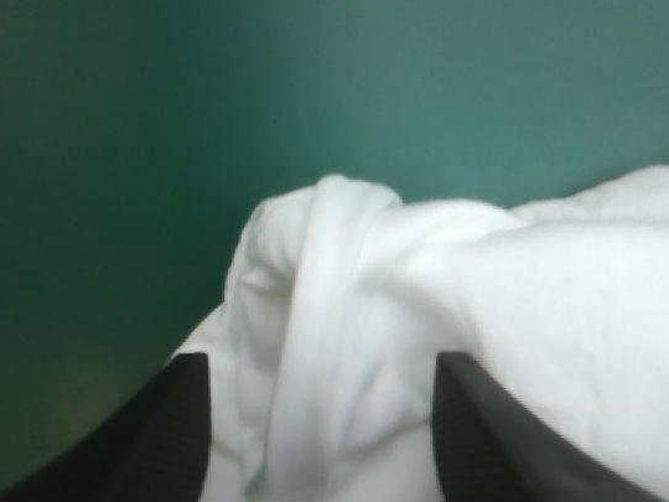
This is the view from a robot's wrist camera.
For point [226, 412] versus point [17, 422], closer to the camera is point [226, 412].
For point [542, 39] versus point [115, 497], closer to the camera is point [115, 497].
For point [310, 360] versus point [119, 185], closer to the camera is point [310, 360].
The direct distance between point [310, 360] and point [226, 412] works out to 3 cm.
